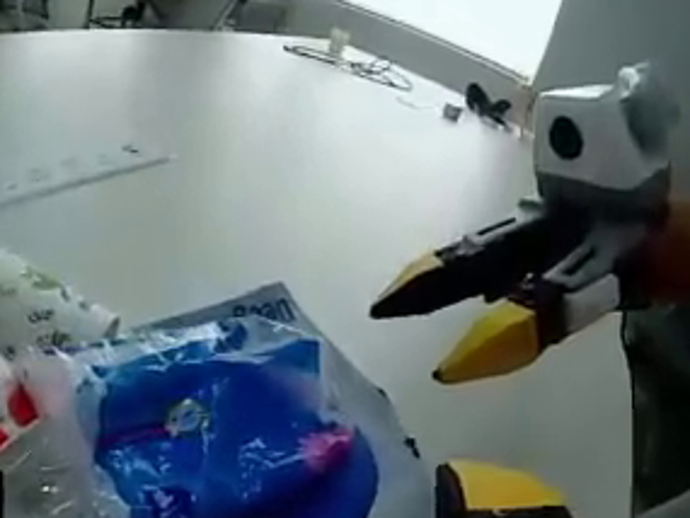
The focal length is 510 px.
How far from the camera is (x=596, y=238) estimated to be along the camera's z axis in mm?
244

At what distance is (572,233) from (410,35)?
7.697 feet

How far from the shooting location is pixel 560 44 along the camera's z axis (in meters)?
2.012

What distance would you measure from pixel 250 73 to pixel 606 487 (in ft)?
3.149

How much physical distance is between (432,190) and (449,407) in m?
0.453

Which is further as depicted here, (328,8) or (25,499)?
(328,8)

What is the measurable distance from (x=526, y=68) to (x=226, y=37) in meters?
1.522

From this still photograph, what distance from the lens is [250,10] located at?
2271 millimetres

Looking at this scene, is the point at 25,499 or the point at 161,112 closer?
the point at 25,499

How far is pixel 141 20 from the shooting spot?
8.571 feet

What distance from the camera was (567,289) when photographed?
21.5cm

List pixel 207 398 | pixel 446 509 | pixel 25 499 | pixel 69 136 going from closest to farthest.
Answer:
1. pixel 446 509
2. pixel 25 499
3. pixel 207 398
4. pixel 69 136

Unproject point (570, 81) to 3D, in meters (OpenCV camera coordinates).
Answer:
(1.053, -0.765, 2.046)

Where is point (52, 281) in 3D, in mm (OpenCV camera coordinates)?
(-150, 13, 233)

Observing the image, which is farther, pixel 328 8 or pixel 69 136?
pixel 328 8

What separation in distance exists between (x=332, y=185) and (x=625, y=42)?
196.7 centimetres

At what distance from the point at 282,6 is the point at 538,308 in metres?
2.666

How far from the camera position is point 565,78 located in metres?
2.050

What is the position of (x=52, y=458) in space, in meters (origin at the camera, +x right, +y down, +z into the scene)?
(-0.109, 0.079, 0.162)

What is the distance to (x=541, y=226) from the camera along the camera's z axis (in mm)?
288

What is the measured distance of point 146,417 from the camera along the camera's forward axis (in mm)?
178

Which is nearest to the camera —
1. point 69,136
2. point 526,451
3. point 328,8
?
point 526,451

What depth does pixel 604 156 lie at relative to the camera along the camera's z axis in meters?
0.238
